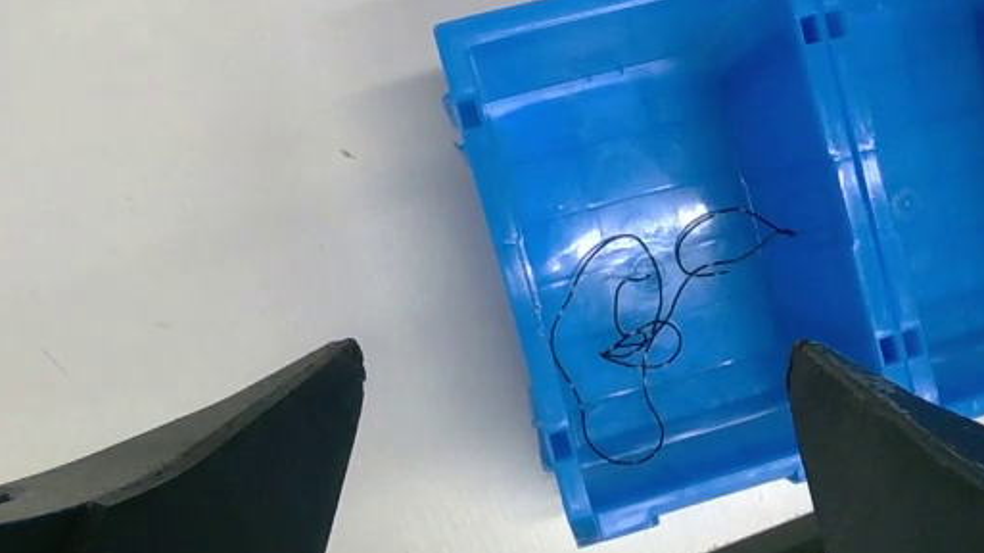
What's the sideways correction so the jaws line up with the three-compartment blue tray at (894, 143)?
17.5 cm right

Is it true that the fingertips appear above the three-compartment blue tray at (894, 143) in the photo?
no

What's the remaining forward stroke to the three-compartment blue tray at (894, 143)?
roughly 23.9 cm

